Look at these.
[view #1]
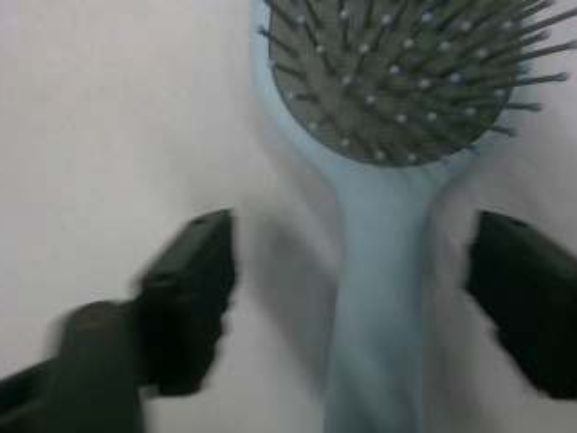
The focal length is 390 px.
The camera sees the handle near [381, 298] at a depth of 9.8 cm.
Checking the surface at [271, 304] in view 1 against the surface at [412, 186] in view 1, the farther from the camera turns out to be the surface at [271, 304] in view 1.
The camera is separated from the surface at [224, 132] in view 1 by 11.6 cm.
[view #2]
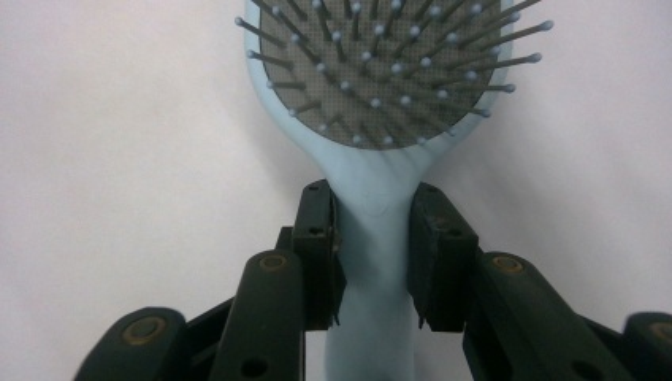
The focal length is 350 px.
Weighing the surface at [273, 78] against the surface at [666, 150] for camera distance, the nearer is the surface at [273, 78].
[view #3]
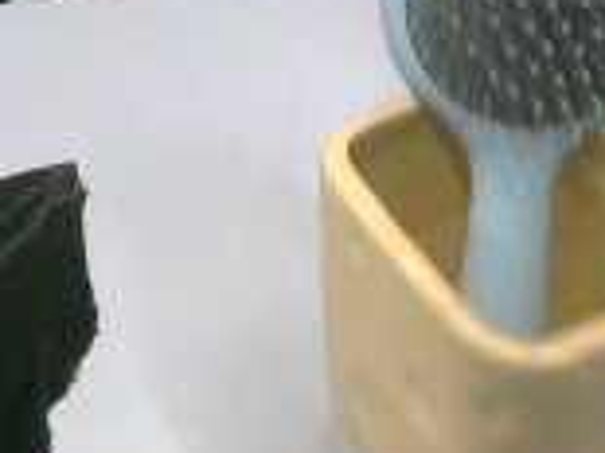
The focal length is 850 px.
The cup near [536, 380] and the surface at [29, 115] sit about 30.0 cm from each other.
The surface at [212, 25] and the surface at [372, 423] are 27.6 cm apart.
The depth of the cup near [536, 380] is 15.9 cm.
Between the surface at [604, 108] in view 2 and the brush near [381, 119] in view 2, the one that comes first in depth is the brush near [381, 119] in view 2.
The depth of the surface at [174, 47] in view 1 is 11.5 cm.
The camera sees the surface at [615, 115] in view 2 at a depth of 12.9 cm.
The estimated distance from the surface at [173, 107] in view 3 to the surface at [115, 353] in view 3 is 13.7 cm.
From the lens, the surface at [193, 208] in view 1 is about 11.8 cm away.
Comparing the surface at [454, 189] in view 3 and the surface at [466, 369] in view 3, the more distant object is the surface at [454, 189] in view 3.
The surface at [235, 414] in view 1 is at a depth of 12.0 cm.
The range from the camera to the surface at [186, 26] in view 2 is 12.1 cm.
